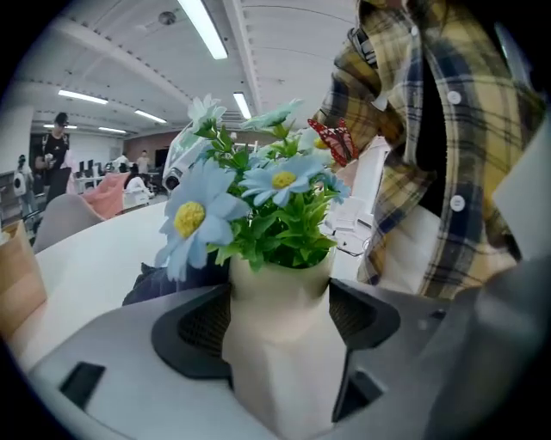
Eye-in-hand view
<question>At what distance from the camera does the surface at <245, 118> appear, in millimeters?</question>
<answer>2963mm</answer>
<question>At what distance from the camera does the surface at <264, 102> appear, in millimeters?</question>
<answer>2711mm</answer>
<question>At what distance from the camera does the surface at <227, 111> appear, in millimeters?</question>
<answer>3144mm</answer>
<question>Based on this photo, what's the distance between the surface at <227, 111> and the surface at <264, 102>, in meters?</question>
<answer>1.290m</answer>
